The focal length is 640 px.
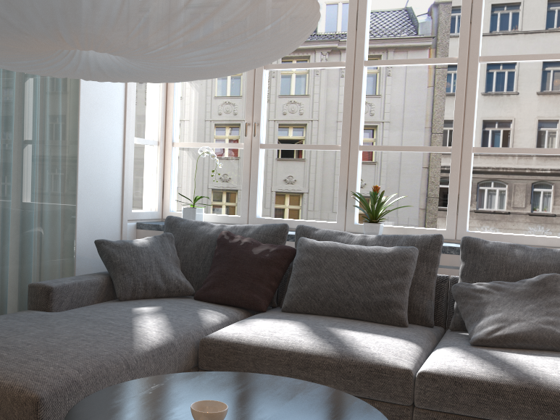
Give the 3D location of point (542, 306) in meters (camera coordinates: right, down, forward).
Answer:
(1.18, 0.44, 2.91)

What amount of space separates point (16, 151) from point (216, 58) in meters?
1.81

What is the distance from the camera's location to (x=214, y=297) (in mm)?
3461

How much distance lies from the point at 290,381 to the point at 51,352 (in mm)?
927

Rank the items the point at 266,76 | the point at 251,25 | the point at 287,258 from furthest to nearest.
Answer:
the point at 266,76 → the point at 287,258 → the point at 251,25

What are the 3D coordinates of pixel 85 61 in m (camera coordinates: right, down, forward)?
(-0.66, -0.50, 2.16)

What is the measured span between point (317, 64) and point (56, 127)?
1.70m

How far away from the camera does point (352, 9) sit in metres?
4.12

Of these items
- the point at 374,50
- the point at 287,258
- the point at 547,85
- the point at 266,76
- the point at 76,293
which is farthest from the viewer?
the point at 374,50

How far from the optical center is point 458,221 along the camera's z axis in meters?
3.89

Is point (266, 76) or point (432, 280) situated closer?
point (432, 280)

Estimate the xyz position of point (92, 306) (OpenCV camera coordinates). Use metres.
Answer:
(-0.96, 0.50, 3.23)

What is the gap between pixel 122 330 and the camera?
272cm

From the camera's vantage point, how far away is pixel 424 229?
3.97 meters

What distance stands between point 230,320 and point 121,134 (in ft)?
5.28

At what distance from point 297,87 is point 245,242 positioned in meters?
60.9

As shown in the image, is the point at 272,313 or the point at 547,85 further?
the point at 547,85

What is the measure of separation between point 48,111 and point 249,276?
1.44 m

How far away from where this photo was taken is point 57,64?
215cm

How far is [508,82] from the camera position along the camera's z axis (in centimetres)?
5571

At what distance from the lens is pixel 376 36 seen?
59.9 meters

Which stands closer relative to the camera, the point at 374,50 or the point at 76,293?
the point at 76,293

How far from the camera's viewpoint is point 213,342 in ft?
9.22
